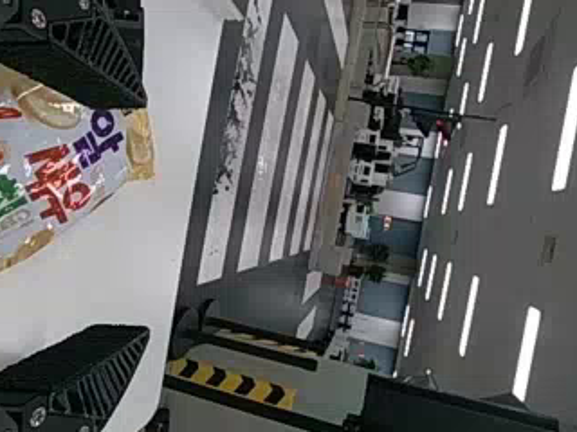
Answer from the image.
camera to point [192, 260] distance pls 2483 mm
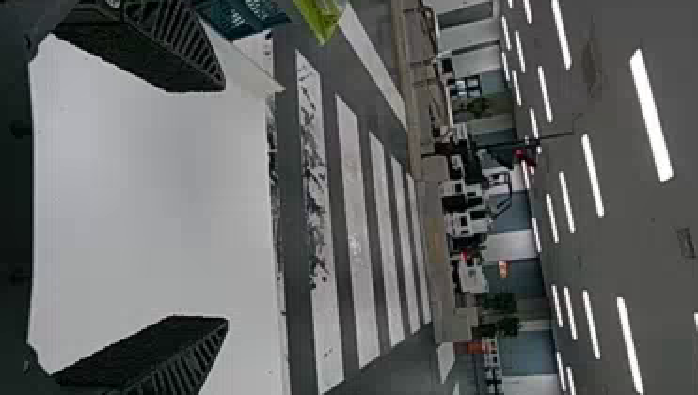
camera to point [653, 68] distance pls 3442 mm
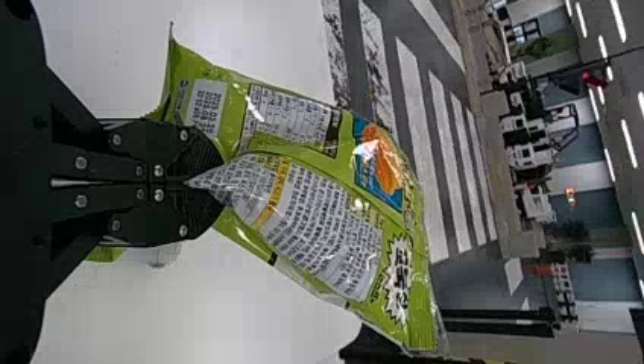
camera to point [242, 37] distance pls 457 mm
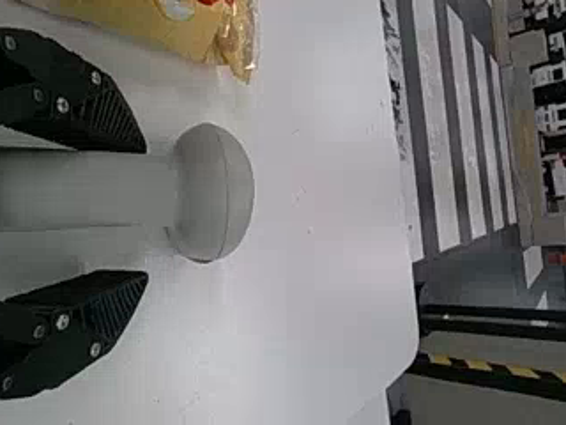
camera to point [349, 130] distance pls 406 mm
